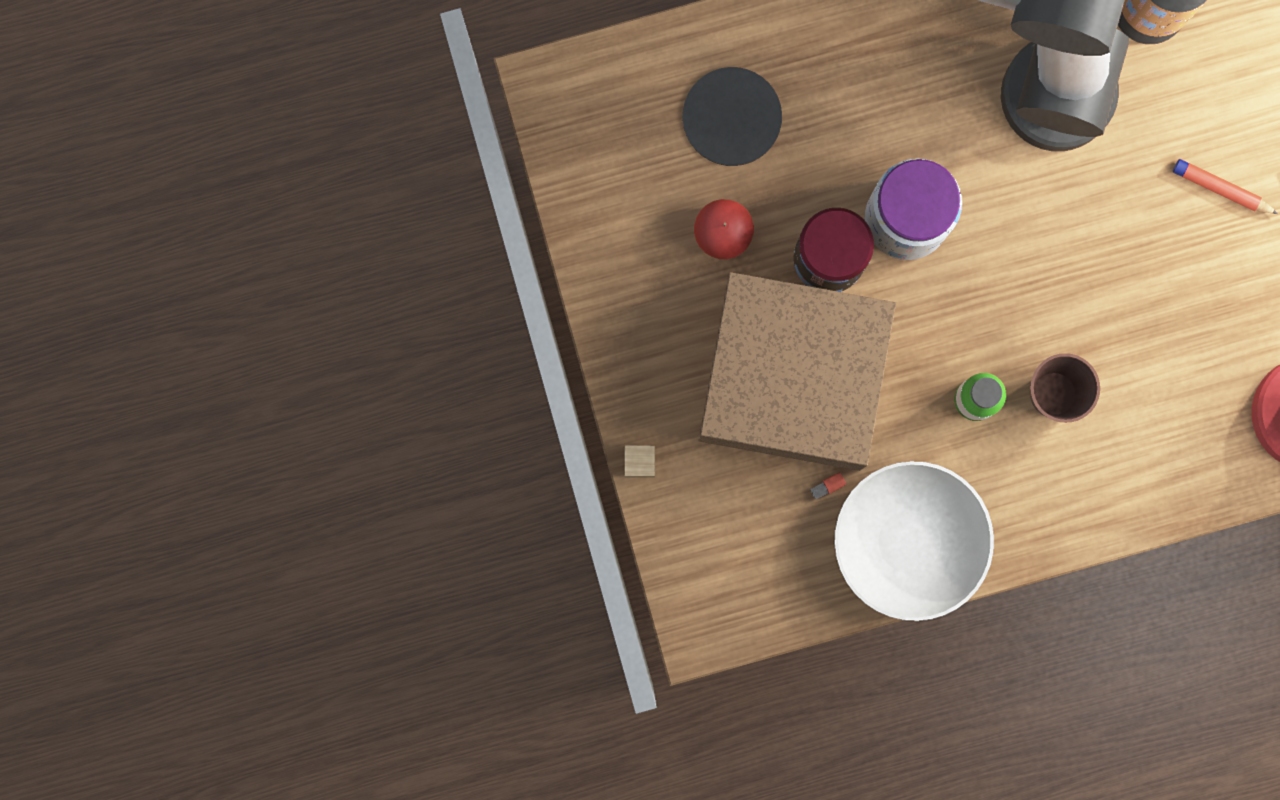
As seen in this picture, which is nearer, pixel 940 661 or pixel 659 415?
pixel 659 415

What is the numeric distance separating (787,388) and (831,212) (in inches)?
7.06

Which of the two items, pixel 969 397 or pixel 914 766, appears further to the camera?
pixel 914 766

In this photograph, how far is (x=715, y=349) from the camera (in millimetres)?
2725

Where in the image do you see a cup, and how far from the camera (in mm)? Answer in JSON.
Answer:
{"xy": [1065, 388], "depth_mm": 2765}

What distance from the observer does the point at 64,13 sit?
3425mm

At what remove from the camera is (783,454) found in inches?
107.29

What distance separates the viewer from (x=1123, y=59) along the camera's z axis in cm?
268.0

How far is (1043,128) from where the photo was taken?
2.755 m

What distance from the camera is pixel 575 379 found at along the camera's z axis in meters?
3.389

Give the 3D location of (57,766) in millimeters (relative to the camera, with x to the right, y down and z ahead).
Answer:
(-722, 454, 3351)

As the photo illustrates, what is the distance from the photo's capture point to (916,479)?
2.739 m

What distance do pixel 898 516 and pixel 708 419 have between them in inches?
9.29

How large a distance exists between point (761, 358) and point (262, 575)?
95.0 cm

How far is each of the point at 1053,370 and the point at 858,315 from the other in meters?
0.226

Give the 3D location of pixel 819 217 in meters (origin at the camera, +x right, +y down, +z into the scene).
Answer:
(0.177, -0.180, 2.672)

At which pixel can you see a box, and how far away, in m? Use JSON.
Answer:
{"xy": [797, 372], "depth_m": 2.672}

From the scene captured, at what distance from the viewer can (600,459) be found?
3.381 meters
